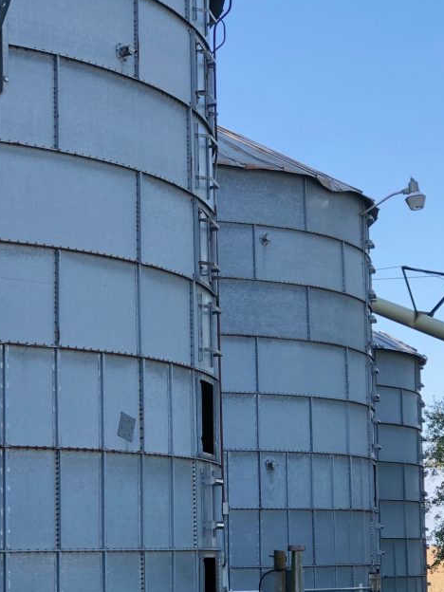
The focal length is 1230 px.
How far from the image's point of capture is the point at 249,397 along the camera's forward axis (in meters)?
23.1

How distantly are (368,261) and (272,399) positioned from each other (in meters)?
5.01

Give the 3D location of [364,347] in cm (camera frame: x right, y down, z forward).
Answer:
(301, 109, 2595)

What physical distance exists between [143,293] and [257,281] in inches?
338

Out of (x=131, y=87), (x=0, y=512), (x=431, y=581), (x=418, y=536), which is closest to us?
(x=0, y=512)

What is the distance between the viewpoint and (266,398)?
76.2ft

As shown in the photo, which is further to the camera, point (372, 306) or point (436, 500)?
point (436, 500)

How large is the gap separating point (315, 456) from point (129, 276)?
9.82 metres

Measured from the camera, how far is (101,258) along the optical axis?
48.2 ft

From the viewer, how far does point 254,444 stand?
2304 centimetres

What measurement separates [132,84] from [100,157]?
4.18 ft

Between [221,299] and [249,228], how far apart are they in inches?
61.7

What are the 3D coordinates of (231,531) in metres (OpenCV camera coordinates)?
(0.17, 4.36, 22.51)

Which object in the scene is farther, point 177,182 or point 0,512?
point 177,182

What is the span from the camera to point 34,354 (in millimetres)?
13818

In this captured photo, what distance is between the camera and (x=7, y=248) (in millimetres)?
13814

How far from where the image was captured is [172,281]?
15841 mm

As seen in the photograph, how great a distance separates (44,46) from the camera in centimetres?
1458

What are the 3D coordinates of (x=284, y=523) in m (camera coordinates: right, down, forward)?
(1.18, 4.29, 23.06)

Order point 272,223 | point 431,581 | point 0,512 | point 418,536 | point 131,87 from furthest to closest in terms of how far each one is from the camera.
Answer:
1. point 431,581
2. point 418,536
3. point 272,223
4. point 131,87
5. point 0,512

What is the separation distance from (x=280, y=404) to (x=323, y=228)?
12.8 feet

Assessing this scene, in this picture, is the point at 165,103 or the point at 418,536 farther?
the point at 418,536

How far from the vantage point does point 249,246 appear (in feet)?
77.4
